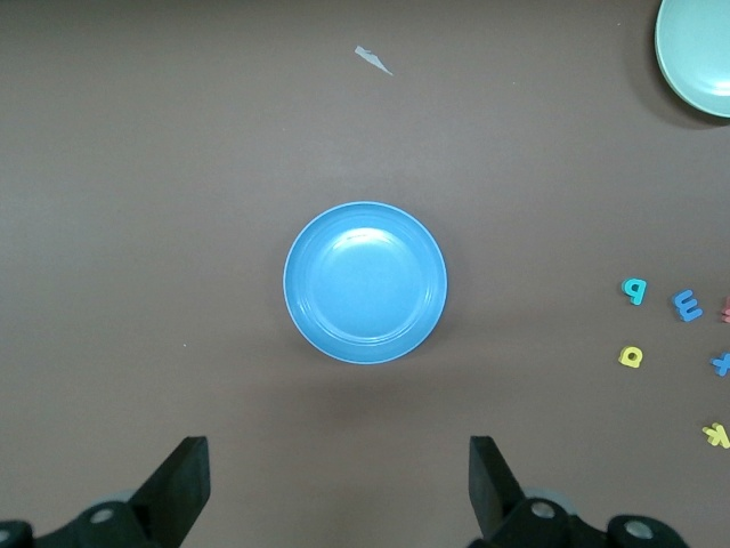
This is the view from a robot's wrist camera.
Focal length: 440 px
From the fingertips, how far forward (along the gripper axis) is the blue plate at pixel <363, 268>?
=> Roughly 0.396 m.
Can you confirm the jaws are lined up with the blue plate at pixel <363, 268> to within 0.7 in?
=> no
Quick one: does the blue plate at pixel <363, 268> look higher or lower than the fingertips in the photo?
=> Higher.
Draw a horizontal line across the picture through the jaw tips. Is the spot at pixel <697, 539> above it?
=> No.
